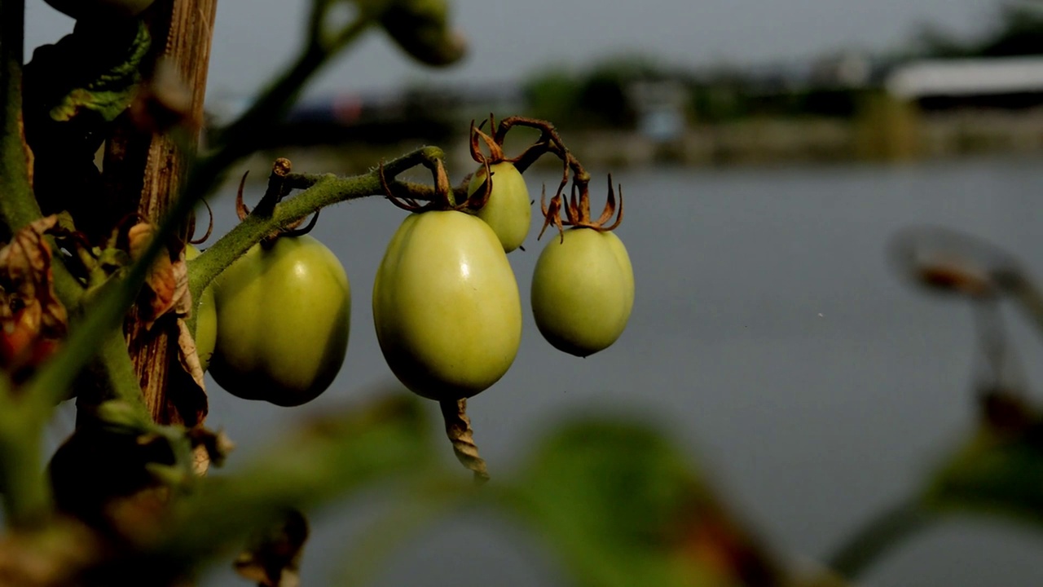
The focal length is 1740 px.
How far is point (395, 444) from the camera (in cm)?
27.4
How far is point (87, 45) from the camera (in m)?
0.452
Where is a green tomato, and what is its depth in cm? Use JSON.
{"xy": [446, 305], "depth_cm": 55.5}
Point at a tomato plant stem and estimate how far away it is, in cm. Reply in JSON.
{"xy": [297, 211], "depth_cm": 52.1}
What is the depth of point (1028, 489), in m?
0.260
